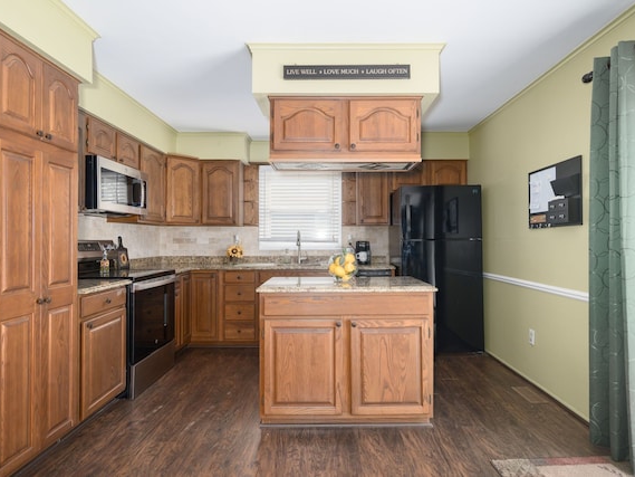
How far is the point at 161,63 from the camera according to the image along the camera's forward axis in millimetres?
2974

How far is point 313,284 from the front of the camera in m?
2.63

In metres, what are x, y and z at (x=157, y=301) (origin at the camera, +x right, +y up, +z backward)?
(-1.38, -0.54, -3.52)

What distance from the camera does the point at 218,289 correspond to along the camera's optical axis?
448 cm

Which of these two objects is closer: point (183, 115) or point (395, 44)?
point (395, 44)

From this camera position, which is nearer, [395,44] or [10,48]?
[10,48]

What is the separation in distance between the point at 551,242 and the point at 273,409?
228cm

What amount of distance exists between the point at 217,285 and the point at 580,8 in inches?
152

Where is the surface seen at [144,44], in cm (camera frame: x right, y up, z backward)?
(-114, 128, -269)

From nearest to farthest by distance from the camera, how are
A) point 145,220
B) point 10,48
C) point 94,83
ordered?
point 10,48 < point 94,83 < point 145,220

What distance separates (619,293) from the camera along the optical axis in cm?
209

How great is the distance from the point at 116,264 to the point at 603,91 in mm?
3894

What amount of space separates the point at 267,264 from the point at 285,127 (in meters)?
2.31

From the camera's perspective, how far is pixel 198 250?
509 cm

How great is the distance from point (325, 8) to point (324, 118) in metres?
0.74

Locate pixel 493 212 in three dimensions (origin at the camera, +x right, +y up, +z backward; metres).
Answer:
(1.76, 0.26, -4.00)

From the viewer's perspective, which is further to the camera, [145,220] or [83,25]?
[145,220]

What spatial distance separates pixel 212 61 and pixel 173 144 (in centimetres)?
202

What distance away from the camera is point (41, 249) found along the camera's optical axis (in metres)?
2.19

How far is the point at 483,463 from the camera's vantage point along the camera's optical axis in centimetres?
213

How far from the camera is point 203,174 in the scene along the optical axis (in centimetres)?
476

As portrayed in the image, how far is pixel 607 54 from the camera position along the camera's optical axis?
2423 mm

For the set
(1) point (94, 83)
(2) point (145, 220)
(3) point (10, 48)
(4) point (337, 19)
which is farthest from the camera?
(2) point (145, 220)
